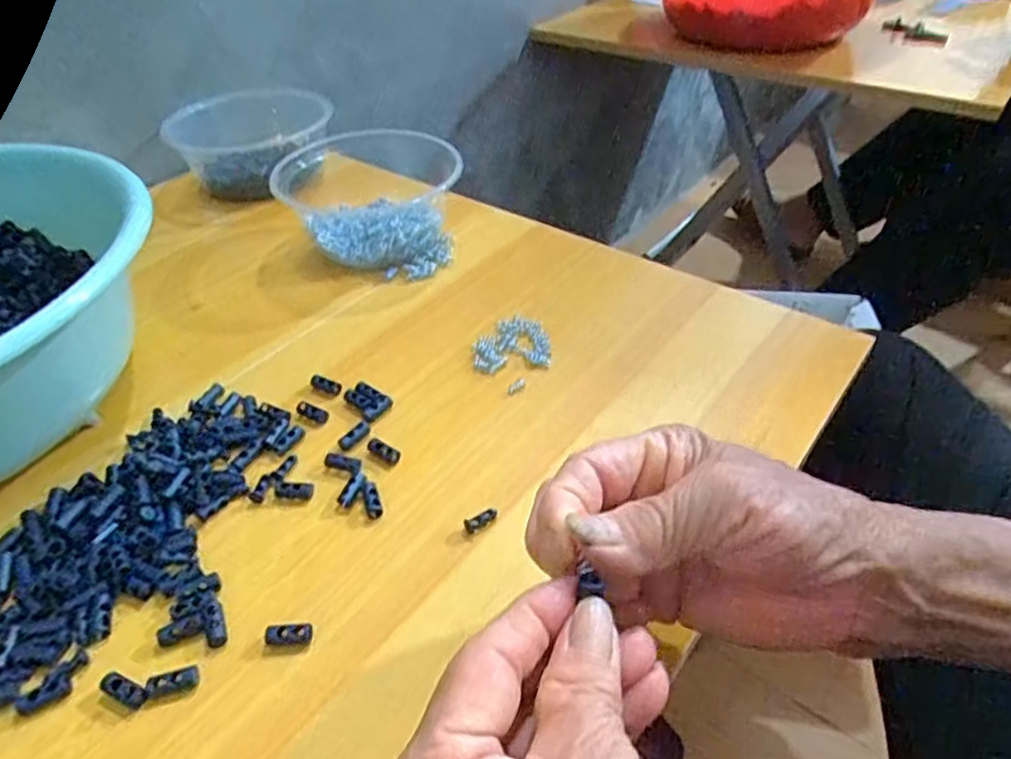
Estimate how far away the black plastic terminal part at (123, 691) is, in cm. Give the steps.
Edge pixels: (102, 678), (145, 702)
Physical span ≈ 1.9 cm
Span in pixels = sqrt((145 - 102)^2 + (702 - 678)^2) = 49 px
Focal length ≈ 660 px
Distance from the camera = focal length * physical span / span in pixels = 660 * 1.9 / 49 = 25.6 cm
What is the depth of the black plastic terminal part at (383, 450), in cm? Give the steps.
Edge pixels: (368, 443), (399, 461)
Physical span ≈ 1.9 cm
Span in pixels = sqrt((399 - 368)^2 + (461 - 443)^2) = 36 px
Distance from the camera = focal length * physical span / span in pixels = 660 * 1.9 / 36 = 34.8 cm
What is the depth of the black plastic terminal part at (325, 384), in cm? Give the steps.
Edge pixels: (310, 380), (341, 392)
Physical span ≈ 1.9 cm
Span in pixels = sqrt((341 - 310)^2 + (392 - 380)^2) = 33 px
Distance from the camera = focal length * physical span / span in pixels = 660 * 1.9 / 33 = 38.0 cm
